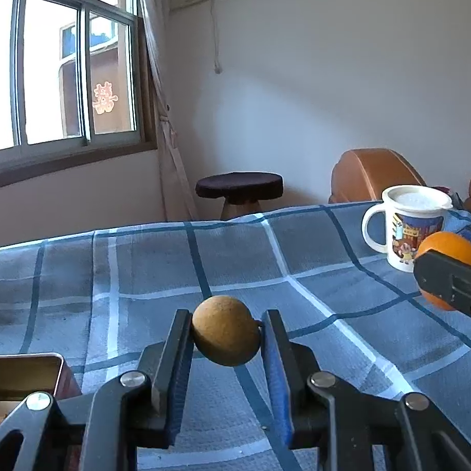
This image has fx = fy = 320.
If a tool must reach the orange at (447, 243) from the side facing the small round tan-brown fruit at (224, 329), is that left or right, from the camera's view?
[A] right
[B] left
[B]
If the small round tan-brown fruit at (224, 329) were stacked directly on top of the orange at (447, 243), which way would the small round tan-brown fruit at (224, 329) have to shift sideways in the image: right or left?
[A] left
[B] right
[B]
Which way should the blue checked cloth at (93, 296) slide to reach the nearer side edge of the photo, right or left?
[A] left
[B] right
[A]
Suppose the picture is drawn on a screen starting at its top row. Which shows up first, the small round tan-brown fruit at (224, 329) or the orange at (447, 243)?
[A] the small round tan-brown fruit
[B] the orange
[B]
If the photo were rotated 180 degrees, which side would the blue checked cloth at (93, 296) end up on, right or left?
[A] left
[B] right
[B]
